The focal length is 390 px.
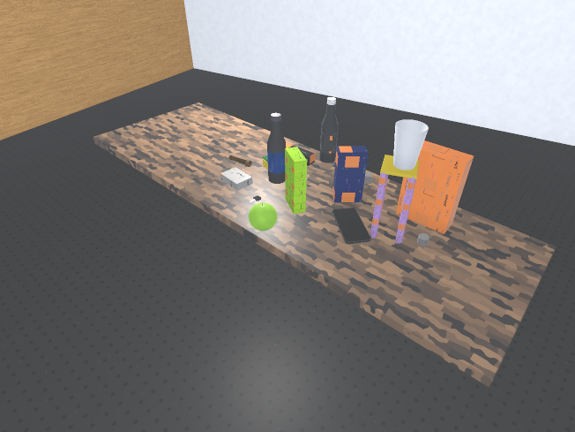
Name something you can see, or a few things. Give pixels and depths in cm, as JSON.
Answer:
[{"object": "bottle", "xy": [276, 151], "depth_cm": 123.6}, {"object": "box", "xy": [236, 178], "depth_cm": 128.3}]

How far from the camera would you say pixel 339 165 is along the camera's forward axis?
1.138 m

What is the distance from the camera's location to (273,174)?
128.8 centimetres

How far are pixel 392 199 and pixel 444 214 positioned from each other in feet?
0.677

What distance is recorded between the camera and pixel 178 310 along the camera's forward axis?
79.44 inches

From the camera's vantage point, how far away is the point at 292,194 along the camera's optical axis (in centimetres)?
114.3

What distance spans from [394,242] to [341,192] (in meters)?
0.236

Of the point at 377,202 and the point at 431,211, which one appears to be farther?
the point at 431,211

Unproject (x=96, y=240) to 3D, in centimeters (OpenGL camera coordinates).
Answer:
(-118.3, -15.2, -246.3)

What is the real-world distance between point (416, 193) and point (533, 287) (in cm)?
37.5

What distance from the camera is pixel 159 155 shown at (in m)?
1.463

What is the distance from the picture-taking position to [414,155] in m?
0.925

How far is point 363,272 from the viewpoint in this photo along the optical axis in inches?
38.27

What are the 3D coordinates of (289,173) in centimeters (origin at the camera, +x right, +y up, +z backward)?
(0.8, 12.4, -112.8)

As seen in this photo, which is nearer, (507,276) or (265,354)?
(507,276)

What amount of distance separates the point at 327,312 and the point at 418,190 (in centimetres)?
109.1

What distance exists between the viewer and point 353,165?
3.737 feet

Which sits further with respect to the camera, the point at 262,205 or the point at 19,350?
the point at 19,350
